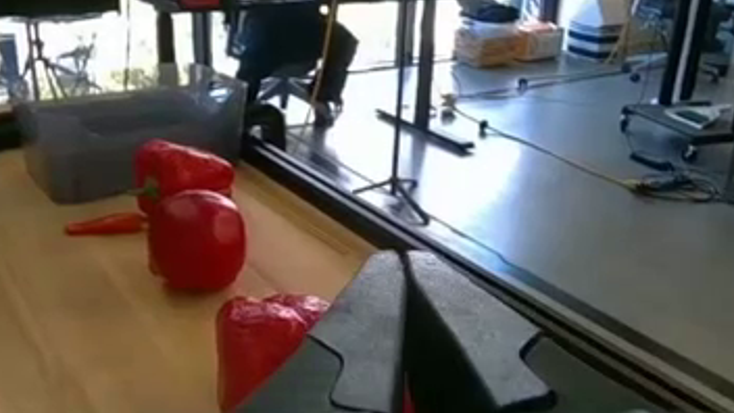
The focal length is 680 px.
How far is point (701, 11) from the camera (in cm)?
365.5
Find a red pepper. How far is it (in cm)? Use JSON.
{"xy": [180, 169], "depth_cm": 51.7}
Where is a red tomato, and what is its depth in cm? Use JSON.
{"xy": [199, 234], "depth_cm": 43.2}
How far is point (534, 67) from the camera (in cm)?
504.1
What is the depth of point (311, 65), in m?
3.173
